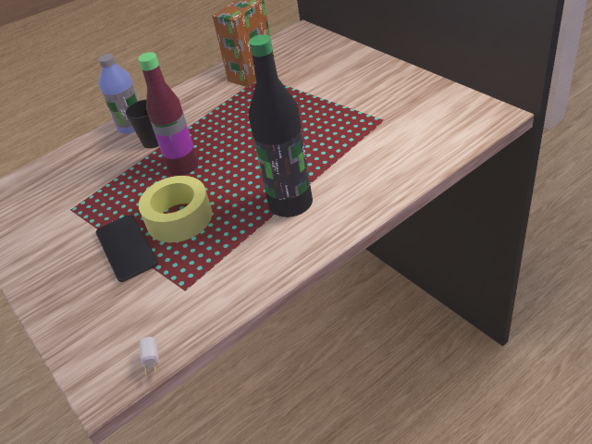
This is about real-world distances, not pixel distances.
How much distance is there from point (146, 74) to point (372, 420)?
980 mm

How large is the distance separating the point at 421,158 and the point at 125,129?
60.6cm

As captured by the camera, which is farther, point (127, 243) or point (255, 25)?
point (255, 25)

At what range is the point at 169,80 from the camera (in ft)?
9.388

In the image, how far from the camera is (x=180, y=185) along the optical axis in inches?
41.83

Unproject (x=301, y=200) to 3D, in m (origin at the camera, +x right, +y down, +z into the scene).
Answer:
(0.008, -0.035, 1.014)

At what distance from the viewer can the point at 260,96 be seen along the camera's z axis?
35.17 inches

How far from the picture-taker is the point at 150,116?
3.518 feet

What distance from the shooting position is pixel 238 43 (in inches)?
50.16

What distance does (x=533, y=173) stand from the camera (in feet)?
4.047

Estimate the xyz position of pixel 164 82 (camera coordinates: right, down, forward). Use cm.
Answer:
(-22.4, -23.7, 104.7)

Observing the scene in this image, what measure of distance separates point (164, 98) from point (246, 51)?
1.022 ft

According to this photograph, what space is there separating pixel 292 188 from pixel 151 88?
300 mm

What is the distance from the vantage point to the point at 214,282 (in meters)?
0.949

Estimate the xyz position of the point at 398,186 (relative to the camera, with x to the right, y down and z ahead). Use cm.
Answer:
(17.1, -6.0, 105.0)

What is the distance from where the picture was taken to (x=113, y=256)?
3.305 ft

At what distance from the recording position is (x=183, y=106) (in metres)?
1.328

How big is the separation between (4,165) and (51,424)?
1333mm

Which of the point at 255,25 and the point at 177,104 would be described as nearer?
the point at 177,104

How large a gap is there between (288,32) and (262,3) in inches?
8.75
